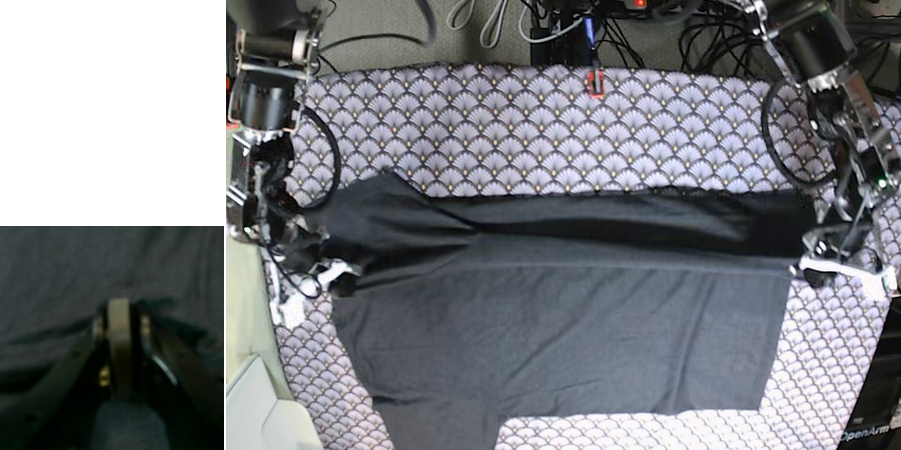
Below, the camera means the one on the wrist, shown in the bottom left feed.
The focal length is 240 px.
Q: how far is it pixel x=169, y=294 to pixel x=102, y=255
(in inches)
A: 2.6in
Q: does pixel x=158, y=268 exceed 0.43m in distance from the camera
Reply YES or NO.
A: NO
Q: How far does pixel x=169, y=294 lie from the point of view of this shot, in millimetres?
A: 163mm
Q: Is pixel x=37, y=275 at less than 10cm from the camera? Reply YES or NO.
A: NO
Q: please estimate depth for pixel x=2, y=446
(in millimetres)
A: 52mm
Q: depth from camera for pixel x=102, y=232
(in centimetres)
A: 19.4cm
